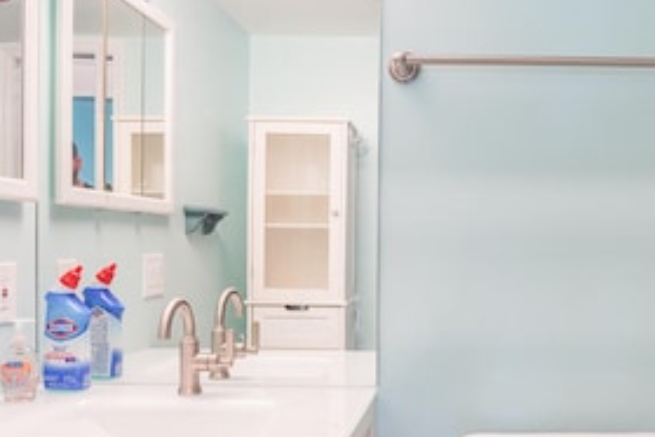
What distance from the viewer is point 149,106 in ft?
5.57

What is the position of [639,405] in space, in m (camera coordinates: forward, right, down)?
(1.42, 0.68, 0.41)

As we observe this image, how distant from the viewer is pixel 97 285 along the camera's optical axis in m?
1.70

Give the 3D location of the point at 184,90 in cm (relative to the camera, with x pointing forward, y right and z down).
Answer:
(166, -29, -28)

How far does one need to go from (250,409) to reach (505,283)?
594 mm

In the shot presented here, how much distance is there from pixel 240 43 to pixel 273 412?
2.58 ft

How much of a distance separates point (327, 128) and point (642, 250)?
0.74 meters

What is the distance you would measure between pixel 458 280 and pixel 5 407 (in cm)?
91

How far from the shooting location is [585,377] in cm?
145

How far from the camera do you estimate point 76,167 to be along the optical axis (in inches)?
67.5

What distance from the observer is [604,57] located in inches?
56.8

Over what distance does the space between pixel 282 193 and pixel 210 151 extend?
0.62 feet

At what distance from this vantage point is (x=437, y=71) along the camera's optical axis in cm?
154

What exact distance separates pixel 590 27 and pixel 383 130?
20.0 inches

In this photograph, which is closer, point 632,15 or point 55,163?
point 632,15

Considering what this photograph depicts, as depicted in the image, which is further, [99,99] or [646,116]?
[99,99]

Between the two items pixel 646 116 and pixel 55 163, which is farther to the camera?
pixel 55 163

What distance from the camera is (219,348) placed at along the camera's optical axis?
1.60 meters

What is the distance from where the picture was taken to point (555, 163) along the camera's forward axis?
4.85 ft

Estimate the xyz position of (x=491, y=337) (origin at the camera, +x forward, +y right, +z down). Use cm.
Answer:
(150, 36, 26)

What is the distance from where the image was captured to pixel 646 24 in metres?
1.44
